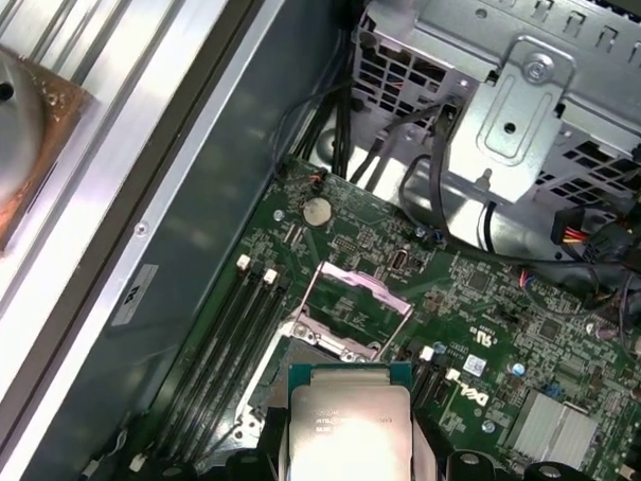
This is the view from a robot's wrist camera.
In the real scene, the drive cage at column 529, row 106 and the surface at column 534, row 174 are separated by 3.7 centimeters, point to point.
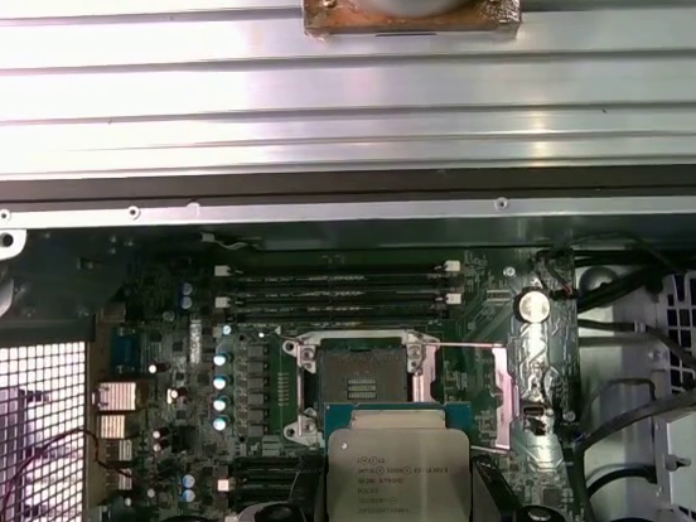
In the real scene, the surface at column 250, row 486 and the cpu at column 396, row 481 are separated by 20.4 centimeters, point to point.
